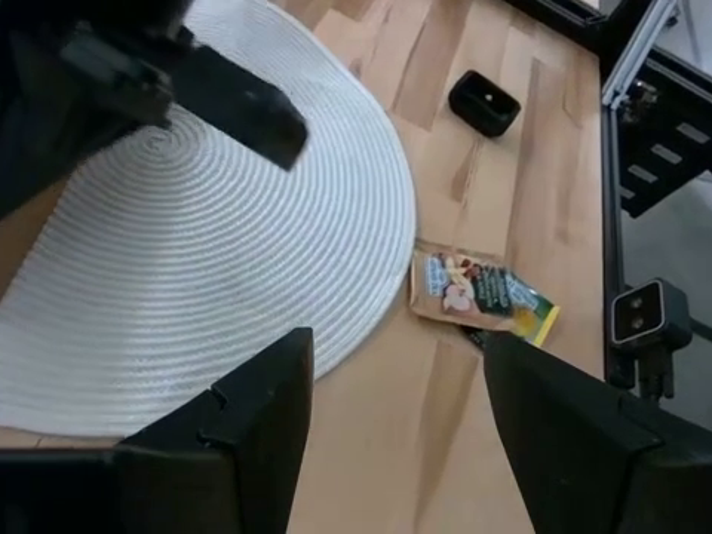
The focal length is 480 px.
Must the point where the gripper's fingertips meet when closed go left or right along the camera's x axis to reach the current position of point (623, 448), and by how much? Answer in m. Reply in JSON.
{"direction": "right", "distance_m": 0.022}

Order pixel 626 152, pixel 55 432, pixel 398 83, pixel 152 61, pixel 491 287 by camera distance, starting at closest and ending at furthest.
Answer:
pixel 152 61
pixel 55 432
pixel 491 287
pixel 398 83
pixel 626 152

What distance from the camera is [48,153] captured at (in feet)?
0.622

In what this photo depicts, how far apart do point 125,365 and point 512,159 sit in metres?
0.354

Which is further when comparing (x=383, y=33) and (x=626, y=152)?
(x=626, y=152)

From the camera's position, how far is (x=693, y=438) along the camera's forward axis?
61 millimetres

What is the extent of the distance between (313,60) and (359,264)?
0.202m

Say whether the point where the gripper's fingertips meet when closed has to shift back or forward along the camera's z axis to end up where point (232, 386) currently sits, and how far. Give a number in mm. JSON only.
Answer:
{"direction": "back", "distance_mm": 35}

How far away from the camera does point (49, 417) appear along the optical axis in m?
0.220

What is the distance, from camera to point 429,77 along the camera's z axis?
1.499 ft

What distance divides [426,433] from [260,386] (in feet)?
0.735

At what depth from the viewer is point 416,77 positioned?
1.474ft

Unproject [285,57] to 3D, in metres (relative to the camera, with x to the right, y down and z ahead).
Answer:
(-0.059, -0.175, 0.402)

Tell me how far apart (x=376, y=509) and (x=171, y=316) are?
14.9 cm

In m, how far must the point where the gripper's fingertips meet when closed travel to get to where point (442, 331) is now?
0.213

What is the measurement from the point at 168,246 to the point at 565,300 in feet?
0.944

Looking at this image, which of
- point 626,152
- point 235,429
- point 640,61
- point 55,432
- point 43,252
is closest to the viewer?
point 235,429

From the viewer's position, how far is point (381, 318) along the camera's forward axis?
30.6 centimetres

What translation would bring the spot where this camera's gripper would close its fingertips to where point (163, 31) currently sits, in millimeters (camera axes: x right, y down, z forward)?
(-79, -102, 59)

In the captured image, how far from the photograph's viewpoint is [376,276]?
0.320 m

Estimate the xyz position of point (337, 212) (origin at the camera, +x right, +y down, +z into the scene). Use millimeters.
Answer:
(-13, -38, 337)

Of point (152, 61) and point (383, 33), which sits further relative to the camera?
point (383, 33)

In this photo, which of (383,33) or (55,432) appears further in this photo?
(383,33)

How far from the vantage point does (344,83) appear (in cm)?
40.9

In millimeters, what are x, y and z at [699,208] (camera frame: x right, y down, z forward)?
(1540, -263, 2108)

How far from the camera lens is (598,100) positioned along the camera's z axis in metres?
0.546

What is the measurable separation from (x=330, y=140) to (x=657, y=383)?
28.7cm
